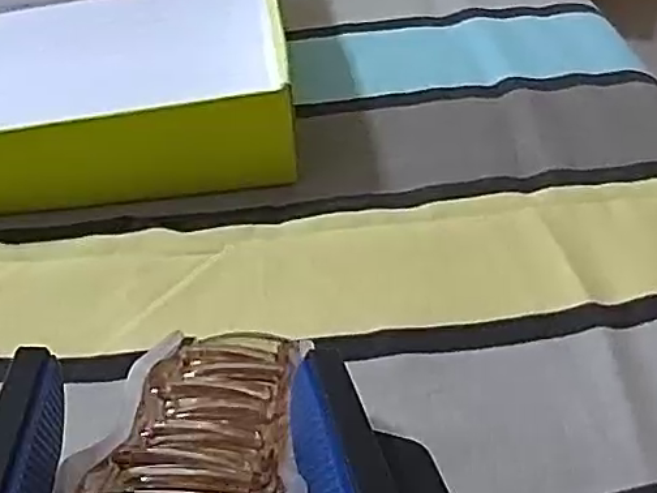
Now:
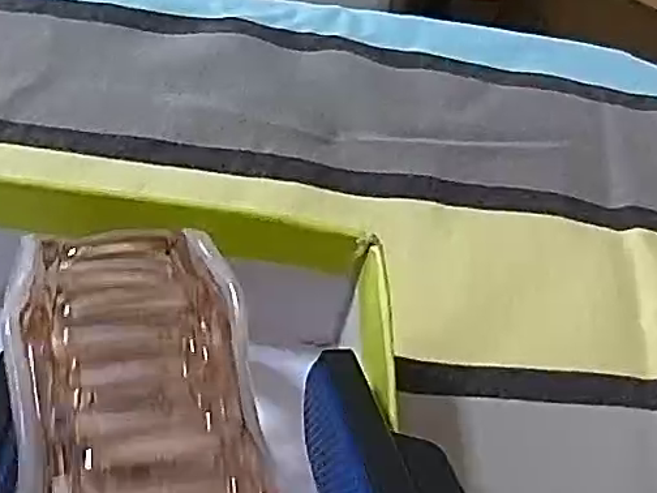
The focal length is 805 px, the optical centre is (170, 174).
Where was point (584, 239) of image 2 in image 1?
out of view
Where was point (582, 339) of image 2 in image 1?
out of view
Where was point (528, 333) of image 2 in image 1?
out of view
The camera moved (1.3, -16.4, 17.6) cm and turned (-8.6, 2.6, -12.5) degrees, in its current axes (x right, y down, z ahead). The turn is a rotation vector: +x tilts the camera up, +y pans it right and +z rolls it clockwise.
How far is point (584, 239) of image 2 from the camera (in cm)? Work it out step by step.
Same point in image 1: out of view, so can't triangulate
Estimated depth ≈ 17.8 cm
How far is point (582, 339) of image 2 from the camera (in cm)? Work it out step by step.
Same point in image 1: out of view, so can't triangulate
Estimated depth ≈ 15.8 cm
